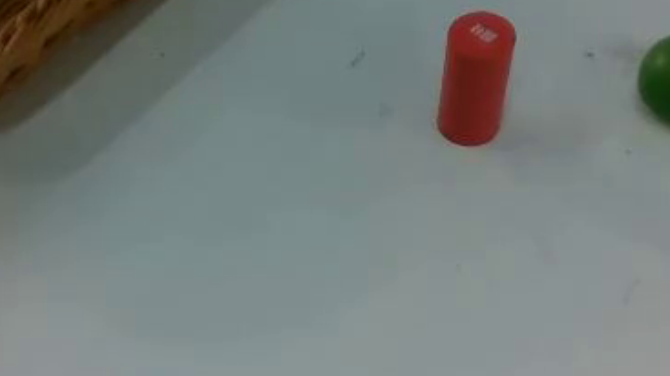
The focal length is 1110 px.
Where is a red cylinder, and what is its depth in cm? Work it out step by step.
Pixel: (481, 41)
Edge pixels: (444, 73), (505, 84)
Size in pixels = sqrt((505 - 444)**2 + (84 - 73)**2) = 62 px
True size ~ 2.7 cm
Distance = focal length * true size / size in pixels = 1110 * 2.7 / 62 = 48.3 cm
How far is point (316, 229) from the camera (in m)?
0.495
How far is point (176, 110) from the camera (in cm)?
54.9
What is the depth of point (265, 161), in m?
0.523
